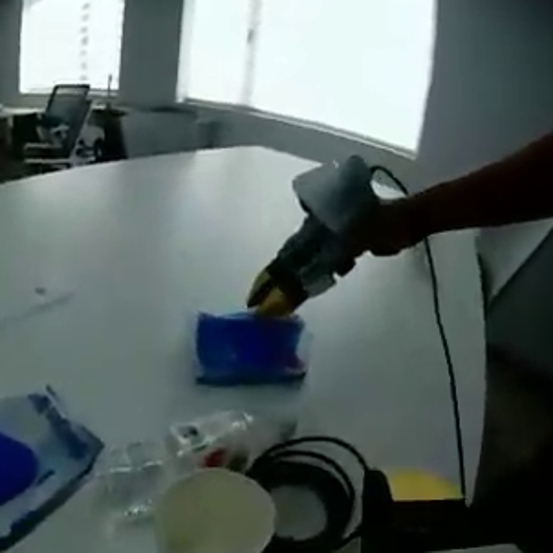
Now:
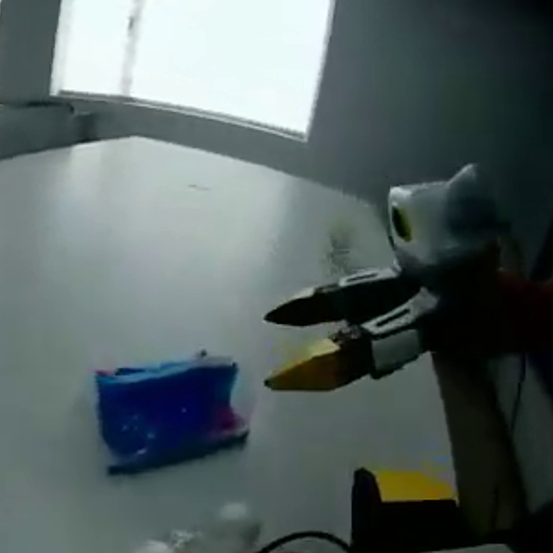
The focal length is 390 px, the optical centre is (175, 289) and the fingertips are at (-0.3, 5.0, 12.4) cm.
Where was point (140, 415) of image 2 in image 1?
[227, 341]
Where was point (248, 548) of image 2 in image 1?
[285, 439]
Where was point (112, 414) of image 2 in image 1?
[205, 338]
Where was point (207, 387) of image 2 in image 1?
[280, 335]
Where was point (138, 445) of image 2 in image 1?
[221, 363]
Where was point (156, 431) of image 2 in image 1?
[237, 354]
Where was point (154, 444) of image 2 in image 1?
[234, 364]
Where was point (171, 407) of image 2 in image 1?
[250, 343]
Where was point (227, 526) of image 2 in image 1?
[273, 419]
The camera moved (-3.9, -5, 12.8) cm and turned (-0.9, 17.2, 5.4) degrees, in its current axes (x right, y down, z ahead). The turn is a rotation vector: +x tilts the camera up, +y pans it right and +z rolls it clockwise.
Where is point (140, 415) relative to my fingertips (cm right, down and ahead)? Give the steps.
In image 1: (227, 341)
Lens distortion: small
Without the rotation = (227, 341) rotated by (0.9, -17.2, -5.4) degrees = (114, 335)
Shift in y = 335 - 415 = -80 px
Pixels from centre = 335 - 289 = 46 px
Depth = (focal length × move down - pixels from centre × move ahead) / shift = (390 × (-5) - 46 × 12.8) / (-80) = (-1950 - 588.8) / (-80) = -2538.8 / (-80) = 31.7 cm
Right of the camera ≈ -2.9 cm
Down from the camera ≈ 10.6 cm
Offset = (right, down, depth) - fingertips = (-2.9, 10.6, 31.7) - (-0.3, 5.0, 12.4) = (-2.6, 5.6, 19.3) cm
Between the fingers? no
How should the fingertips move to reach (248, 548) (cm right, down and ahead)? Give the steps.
In image 1: (285, 439)
Lens distortion: too large to triangulate
Depth by eye ≈ 23.2 cm
Right of the camera ≈ 5.2 cm
Down from the camera ≈ 18.6 cm
Offset = (right, down, depth) - fingertips = (5.2, 18.6, 23.2) - (-0.3, 5.0, 12.4) = (5.5, 13.6, 10.8) cm
Between the fingers? no
